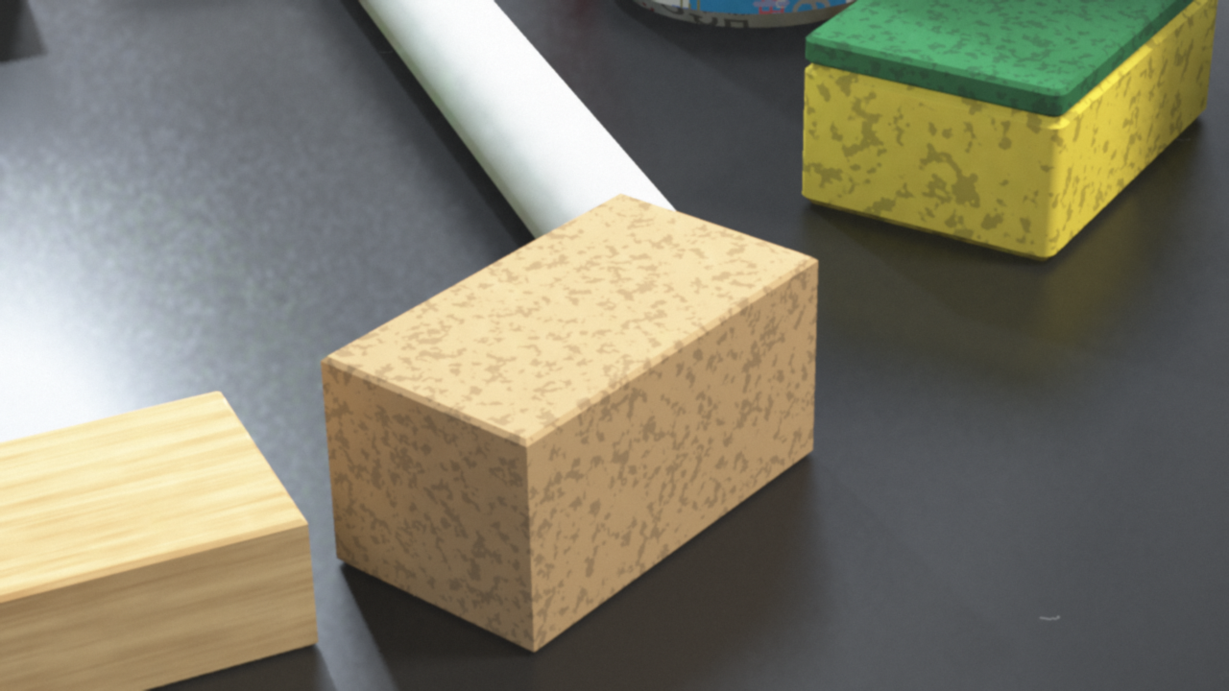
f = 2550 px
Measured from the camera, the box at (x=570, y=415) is thirty-nine centimetres away.
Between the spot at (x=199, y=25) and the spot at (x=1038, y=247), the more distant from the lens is the spot at (x=199, y=25).
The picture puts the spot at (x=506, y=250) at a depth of fifty-two centimetres.
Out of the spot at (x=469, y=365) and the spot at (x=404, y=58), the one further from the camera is the spot at (x=404, y=58).
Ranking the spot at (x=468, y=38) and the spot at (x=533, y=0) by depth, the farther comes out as the spot at (x=533, y=0).
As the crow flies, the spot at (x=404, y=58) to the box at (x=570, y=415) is twenty-one centimetres.
